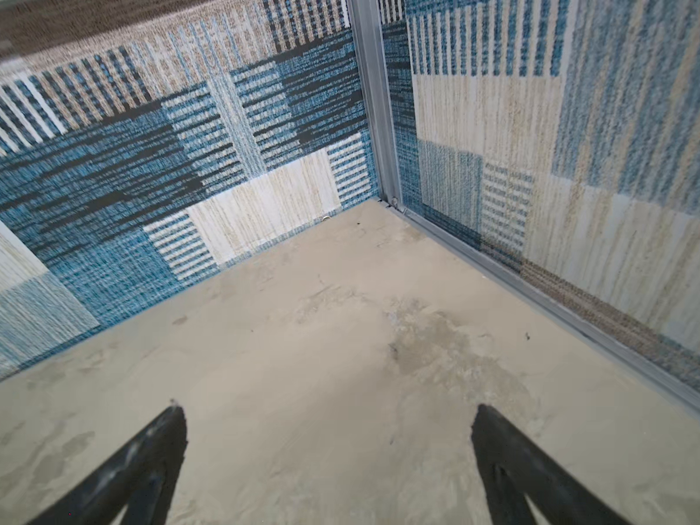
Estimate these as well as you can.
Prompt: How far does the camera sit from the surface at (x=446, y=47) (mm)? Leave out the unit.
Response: 349

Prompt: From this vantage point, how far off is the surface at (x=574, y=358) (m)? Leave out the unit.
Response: 0.271

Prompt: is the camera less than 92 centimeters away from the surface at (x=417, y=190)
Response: Yep

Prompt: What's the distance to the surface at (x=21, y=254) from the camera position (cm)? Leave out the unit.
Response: 38.6

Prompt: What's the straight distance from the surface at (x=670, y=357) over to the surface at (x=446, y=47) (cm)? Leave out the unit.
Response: 36.3

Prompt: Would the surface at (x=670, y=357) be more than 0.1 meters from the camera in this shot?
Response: Yep

